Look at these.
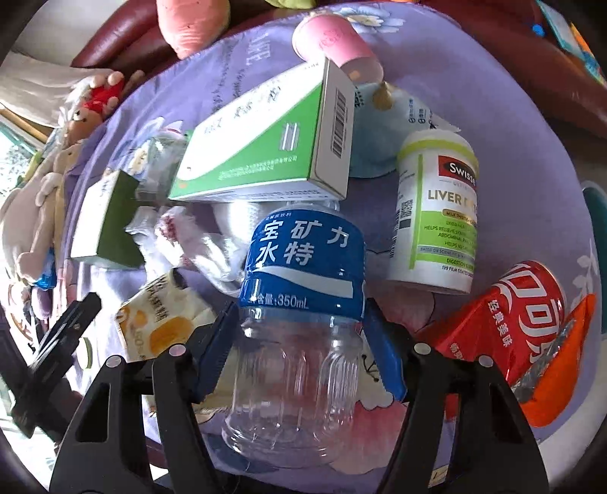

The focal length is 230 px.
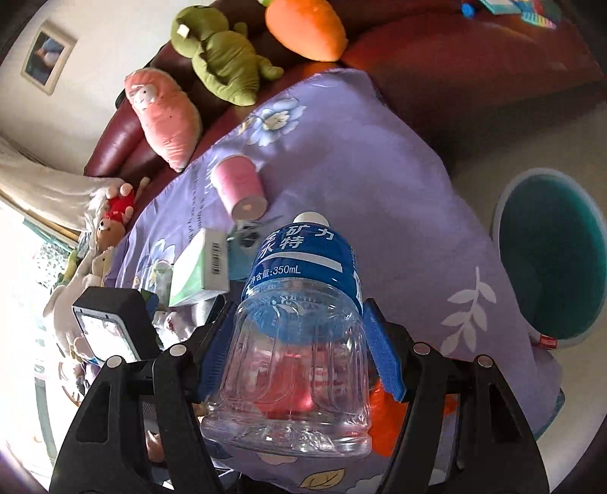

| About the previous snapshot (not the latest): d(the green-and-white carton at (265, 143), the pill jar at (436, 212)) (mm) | 88 |
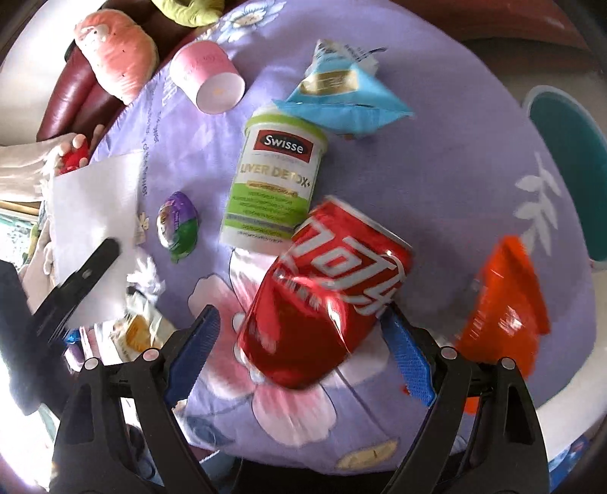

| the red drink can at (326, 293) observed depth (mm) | 89 |
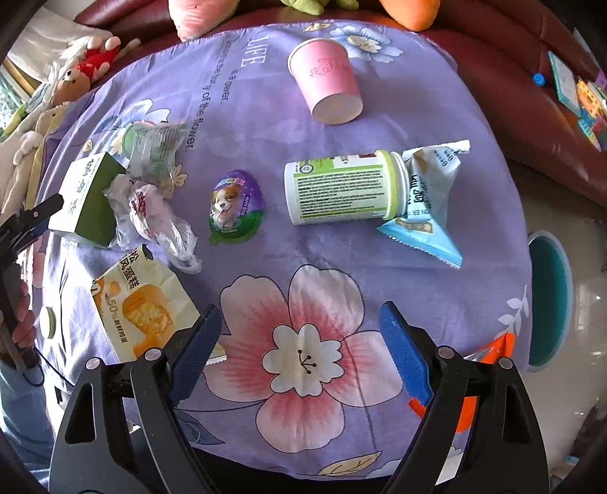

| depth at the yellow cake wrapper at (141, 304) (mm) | 151 |
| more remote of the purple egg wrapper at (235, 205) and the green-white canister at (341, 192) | purple egg wrapper |
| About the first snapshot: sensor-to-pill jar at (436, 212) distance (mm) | 96 |
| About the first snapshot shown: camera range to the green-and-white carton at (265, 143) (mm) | 103 |
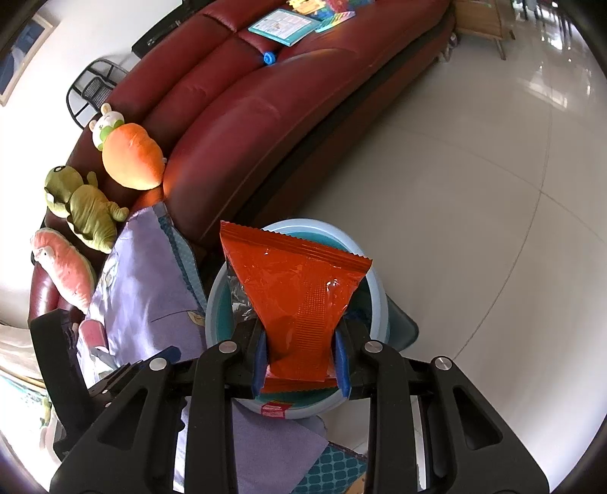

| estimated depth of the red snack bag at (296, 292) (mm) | 102 |
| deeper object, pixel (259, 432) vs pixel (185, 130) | pixel (185, 130) |
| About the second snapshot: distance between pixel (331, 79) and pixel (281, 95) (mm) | 132 |
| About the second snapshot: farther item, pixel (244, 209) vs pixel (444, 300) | pixel (244, 209) |
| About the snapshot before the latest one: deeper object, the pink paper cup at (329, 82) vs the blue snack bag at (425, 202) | pink paper cup |
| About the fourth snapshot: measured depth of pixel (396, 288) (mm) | 176 |
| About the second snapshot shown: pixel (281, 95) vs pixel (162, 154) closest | pixel (281, 95) |
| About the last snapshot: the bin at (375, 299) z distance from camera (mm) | 201 |
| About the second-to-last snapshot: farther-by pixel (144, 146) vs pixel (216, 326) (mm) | 90 |
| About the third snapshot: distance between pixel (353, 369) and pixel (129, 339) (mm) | 214 |
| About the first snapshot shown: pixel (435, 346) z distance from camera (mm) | 91 |
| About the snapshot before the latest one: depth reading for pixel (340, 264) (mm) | 184 |
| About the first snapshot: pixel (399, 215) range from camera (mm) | 113 |
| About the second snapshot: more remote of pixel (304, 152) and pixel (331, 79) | pixel (331, 79) |
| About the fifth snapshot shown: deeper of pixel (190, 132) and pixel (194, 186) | pixel (190, 132) |
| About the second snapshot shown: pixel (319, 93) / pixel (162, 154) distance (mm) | 766 |
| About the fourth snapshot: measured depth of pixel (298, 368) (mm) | 169 |
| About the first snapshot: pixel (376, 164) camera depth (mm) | 148 |
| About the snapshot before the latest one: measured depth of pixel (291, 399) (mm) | 163 |
